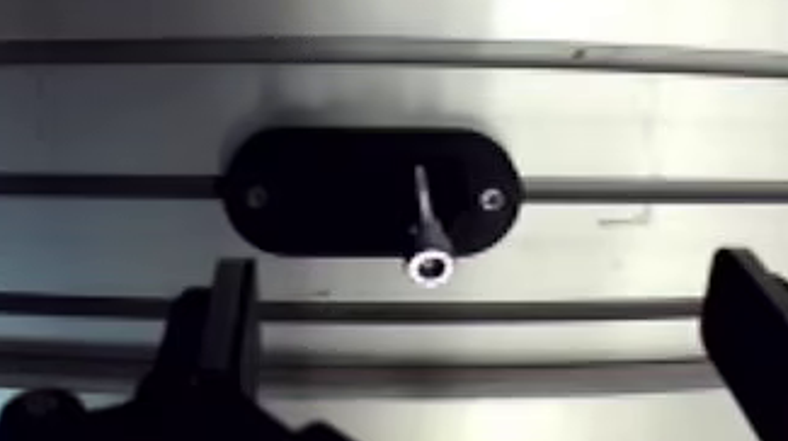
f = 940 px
narrower than 8.2 cm, the black oval holder plate?
Answer: yep
distance camera the black oval holder plate
Answer: 32.0 cm
